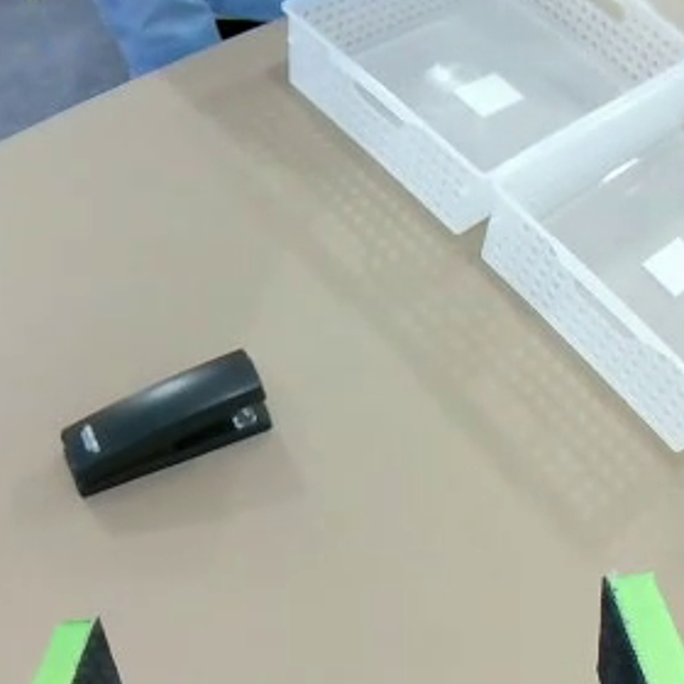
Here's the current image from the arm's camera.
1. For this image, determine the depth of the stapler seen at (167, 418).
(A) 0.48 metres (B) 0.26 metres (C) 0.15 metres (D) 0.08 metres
(A)
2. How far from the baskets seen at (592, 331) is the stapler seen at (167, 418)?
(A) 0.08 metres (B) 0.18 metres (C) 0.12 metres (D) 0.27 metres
(D)
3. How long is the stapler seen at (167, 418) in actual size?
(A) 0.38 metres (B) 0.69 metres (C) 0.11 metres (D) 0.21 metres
(C)
